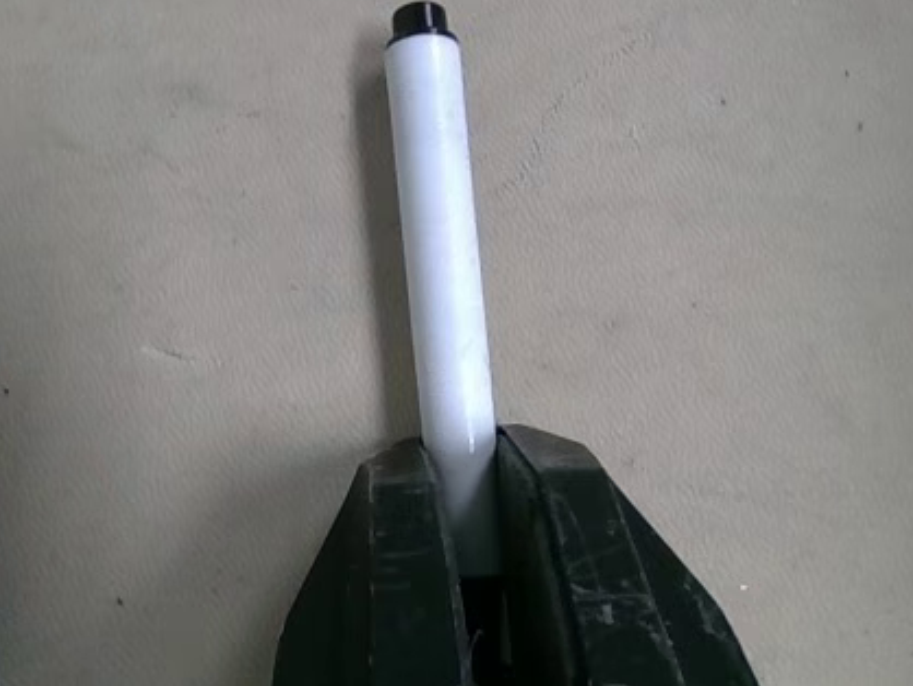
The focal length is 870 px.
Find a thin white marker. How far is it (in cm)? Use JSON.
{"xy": [440, 276], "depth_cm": 9.8}
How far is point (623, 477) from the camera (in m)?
0.102
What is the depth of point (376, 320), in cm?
10.3
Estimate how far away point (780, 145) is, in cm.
11.4
